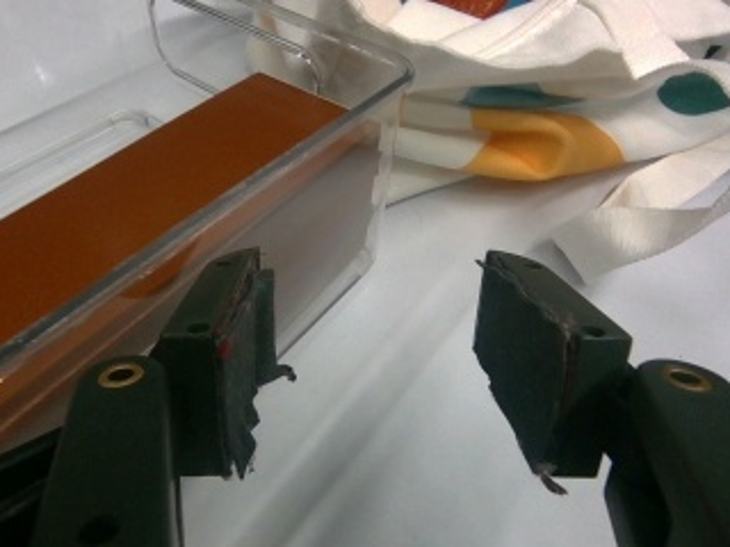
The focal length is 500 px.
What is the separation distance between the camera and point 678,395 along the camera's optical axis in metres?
0.065

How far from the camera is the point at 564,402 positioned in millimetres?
74

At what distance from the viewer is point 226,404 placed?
6.9 cm

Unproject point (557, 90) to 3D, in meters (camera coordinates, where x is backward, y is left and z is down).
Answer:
(-0.193, -0.072, -0.069)

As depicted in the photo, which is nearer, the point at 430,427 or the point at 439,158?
the point at 430,427

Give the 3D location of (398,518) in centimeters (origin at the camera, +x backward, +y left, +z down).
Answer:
(-13.6, -0.9, 6.7)

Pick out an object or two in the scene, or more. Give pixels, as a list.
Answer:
- clear bin (334, 137)

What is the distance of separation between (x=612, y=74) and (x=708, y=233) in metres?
0.091

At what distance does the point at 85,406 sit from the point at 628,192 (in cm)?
22.7

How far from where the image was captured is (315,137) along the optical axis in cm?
10.8

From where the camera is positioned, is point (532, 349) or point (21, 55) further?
point (21, 55)

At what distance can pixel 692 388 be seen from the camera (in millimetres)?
67

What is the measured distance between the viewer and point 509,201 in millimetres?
223

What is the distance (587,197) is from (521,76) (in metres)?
0.087

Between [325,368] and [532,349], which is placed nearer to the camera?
[532,349]

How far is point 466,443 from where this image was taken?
0.498ft

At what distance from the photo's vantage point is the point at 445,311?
18.2cm

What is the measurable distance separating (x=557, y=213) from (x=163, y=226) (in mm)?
170
